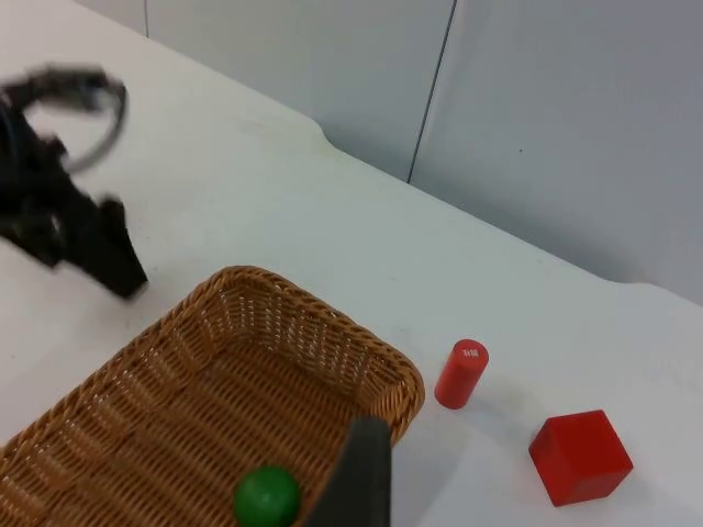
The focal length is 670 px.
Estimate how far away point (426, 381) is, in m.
0.579
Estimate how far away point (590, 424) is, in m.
0.514
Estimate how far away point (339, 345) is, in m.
0.530
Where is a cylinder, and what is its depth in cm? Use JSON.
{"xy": [461, 373], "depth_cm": 53.0}
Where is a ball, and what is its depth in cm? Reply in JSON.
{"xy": [267, 497], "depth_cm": 43.4}
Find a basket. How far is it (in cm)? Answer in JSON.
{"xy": [274, 289], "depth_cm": 54.0}
